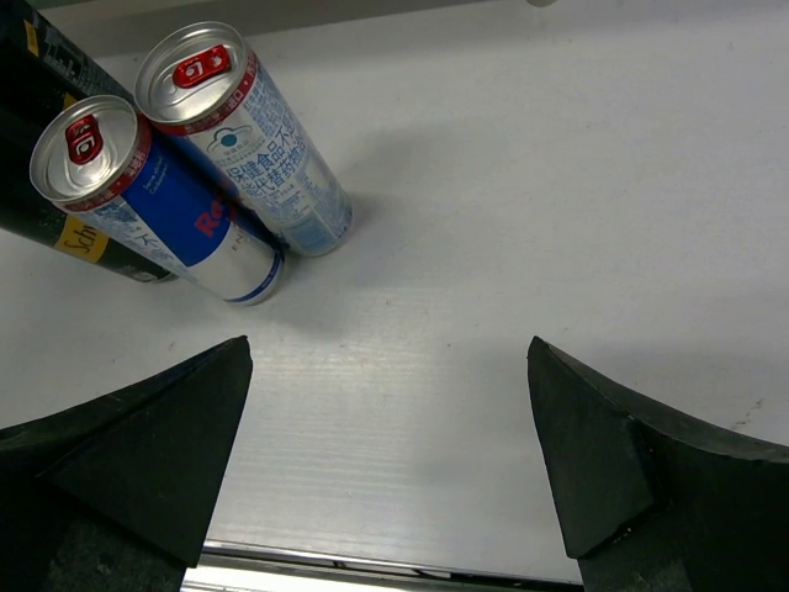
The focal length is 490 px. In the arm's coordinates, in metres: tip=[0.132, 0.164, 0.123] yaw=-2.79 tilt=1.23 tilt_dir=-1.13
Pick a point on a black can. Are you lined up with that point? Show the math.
Black can: pixel (53, 74)
Going straight down, the gripper lands at: (452, 401)
Offset right in the image: about -0.178 m
Offset up in the image: about 0.151 m
Image right, in the arm's axes = (cos(yaw), sin(yaw)) = (cos(-2.79), sin(-2.79)) = (-0.939, -0.344)
Image up, in the arm's axes = (-sin(yaw), cos(yaw)) = (0.344, -0.939)
Move = offset right * image right + offset up * image up = -0.178 * (-0.939, -0.344) + 0.151 * (0.344, -0.939) = (0.219, -0.081) m
Goal = tip + move = (0.132, 0.164) + (0.219, -0.081) = (0.351, 0.083) m
Distance to move = sqrt(0.219^2 + (-0.081)^2) = 0.233 m
Lined up (within 0.02 m)? 0.233 >= 0.02, so no
